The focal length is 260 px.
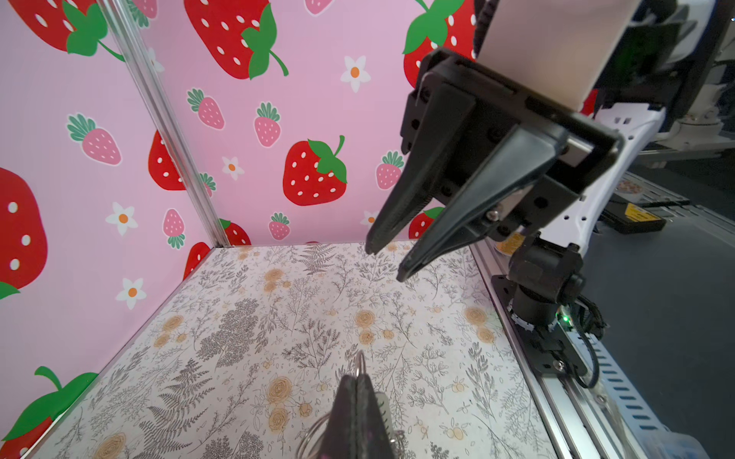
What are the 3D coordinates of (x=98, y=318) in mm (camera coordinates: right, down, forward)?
(-493, 138, 491)

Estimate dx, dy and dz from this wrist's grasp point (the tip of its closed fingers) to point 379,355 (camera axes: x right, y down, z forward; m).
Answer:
(0.040, 0.128, 0.335)

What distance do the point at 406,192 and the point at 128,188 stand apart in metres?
0.687

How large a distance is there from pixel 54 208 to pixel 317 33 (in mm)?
556

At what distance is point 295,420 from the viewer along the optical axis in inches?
14.40

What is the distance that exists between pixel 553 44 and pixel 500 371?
1.340 ft

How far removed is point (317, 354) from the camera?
17.57 inches

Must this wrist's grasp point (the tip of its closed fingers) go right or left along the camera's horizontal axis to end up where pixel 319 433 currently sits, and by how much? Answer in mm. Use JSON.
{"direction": "left", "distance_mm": 49}

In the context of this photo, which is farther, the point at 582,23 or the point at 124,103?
the point at 124,103

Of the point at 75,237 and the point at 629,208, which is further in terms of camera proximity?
the point at 629,208

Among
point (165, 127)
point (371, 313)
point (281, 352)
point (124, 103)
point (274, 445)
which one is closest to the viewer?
point (274, 445)

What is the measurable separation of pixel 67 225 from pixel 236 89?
1.323 feet

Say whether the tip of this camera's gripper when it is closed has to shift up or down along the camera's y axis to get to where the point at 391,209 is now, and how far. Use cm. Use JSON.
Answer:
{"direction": "up", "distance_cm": 6.4}

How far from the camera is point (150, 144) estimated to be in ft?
2.004

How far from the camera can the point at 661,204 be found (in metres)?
0.669

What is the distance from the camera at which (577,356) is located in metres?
0.383

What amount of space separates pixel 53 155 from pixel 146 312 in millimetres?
325

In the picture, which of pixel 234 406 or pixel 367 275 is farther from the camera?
pixel 367 275

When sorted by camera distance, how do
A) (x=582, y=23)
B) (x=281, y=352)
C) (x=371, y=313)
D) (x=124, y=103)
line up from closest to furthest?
(x=582, y=23), (x=281, y=352), (x=371, y=313), (x=124, y=103)

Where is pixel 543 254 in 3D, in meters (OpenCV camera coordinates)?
(0.265, 0.018, 0.362)

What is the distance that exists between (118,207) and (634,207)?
3.889 feet

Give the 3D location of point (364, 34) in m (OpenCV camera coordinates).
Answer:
(0.015, -0.383, 0.509)

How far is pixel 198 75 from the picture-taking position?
585 mm

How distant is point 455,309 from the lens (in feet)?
1.597

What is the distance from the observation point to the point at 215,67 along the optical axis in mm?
571

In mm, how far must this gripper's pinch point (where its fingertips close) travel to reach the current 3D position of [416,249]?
56

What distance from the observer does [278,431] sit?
1.174 feet
